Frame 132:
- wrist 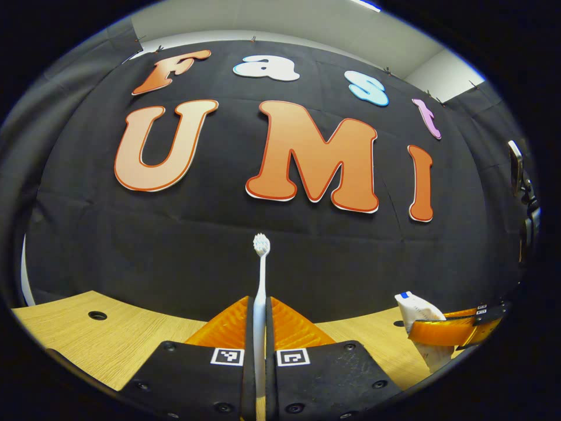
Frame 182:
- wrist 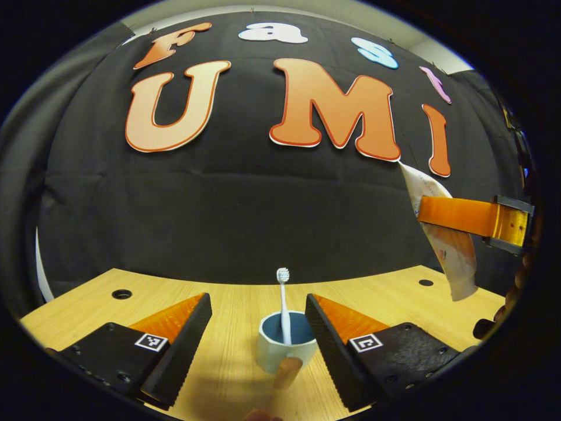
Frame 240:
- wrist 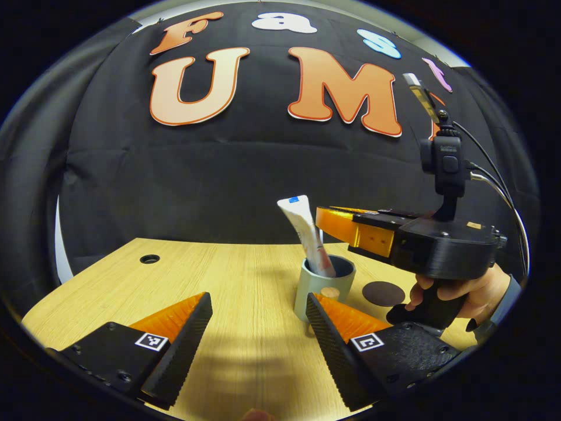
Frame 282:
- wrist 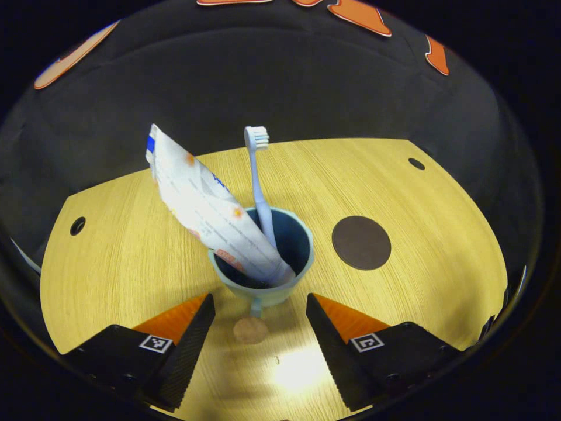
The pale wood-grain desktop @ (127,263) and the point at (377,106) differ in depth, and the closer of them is the pale wood-grain desktop @ (127,263).
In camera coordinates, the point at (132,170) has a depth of 35.4 centimetres.
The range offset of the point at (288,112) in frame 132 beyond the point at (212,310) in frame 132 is 8.0 centimetres.
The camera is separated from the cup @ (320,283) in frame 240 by 23.1 centimetres.
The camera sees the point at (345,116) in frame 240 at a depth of 46.6 centimetres.
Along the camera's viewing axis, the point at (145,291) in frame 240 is 26.6 centimetres out.
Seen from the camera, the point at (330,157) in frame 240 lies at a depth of 51.1 centimetres.
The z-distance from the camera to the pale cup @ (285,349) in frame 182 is 15.9 centimetres.
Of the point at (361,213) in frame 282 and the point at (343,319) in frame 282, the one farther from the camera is the point at (361,213) in frame 282.
